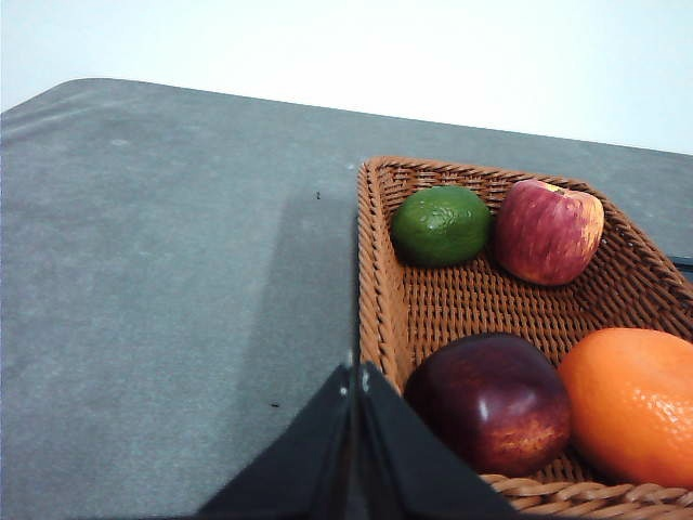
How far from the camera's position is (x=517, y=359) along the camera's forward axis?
8.06 inches

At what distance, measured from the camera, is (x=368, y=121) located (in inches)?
27.09

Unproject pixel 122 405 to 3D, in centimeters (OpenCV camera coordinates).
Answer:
(-11.8, 7.3, 24.5)

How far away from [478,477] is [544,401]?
5.17 inches

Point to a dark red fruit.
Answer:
(489, 400)

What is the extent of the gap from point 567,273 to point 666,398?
14.6cm

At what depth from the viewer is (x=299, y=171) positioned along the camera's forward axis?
0.51 m

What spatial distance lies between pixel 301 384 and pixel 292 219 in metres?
0.19

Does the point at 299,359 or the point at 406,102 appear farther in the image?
the point at 406,102

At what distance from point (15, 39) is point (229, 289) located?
592 millimetres

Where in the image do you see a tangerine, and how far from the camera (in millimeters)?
(632, 402), 204 millimeters

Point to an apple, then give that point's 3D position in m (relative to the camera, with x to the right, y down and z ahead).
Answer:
(549, 231), at (0.125, -0.019, 0.326)

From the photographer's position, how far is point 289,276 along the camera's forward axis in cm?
35.4

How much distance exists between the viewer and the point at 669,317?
0.942 ft

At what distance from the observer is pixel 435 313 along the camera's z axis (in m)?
0.32

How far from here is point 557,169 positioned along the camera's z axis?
0.62 meters

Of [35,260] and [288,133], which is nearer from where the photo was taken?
[35,260]

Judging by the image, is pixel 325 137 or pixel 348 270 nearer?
pixel 348 270

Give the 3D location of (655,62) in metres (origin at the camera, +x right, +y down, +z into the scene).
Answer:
(0.399, -0.267, 0.668)

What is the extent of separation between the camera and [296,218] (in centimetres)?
42.8
